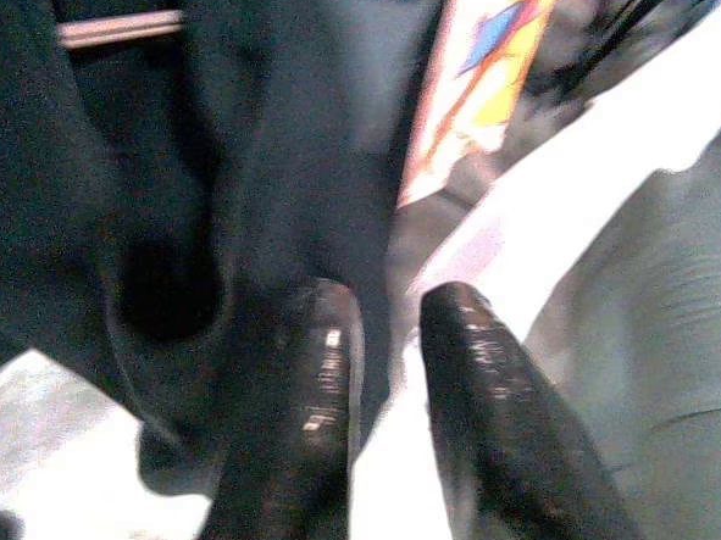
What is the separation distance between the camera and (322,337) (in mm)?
73

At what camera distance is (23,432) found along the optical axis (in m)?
0.679

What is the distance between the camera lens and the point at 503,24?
1.568ft

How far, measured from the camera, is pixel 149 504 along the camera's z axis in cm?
67.9

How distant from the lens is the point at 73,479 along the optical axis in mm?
668

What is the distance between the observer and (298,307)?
0.271 feet

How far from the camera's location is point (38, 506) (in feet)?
2.106

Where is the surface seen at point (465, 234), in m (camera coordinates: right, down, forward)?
(0.140, -0.047, 0.666)

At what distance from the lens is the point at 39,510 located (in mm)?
640

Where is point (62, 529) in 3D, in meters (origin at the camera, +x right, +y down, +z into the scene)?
(-0.392, 0.342, 0.637)

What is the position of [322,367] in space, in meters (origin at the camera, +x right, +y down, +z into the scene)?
(-0.005, 0.013, 0.067)

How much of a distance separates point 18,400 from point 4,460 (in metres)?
0.082

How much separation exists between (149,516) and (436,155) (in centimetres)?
61.6

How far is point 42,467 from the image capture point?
2.180ft
